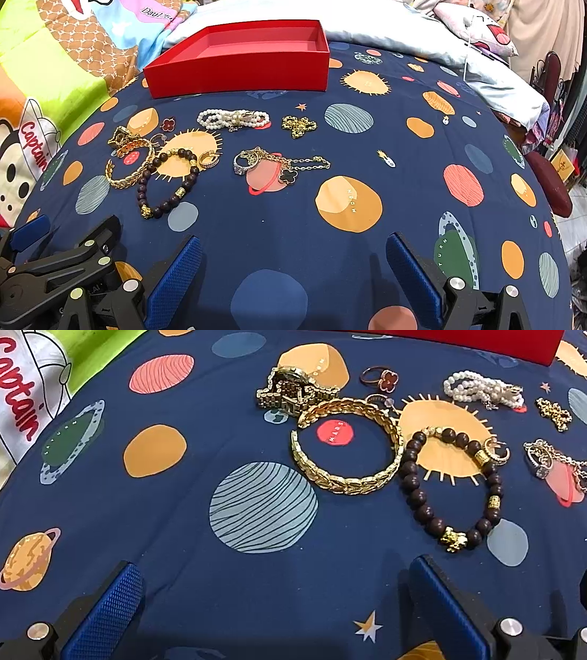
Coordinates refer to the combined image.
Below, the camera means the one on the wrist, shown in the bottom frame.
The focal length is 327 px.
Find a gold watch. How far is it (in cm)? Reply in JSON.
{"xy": [290, 390], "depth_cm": 18.1}
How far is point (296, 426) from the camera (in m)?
0.175
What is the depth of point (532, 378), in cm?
19.0
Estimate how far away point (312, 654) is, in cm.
10.0
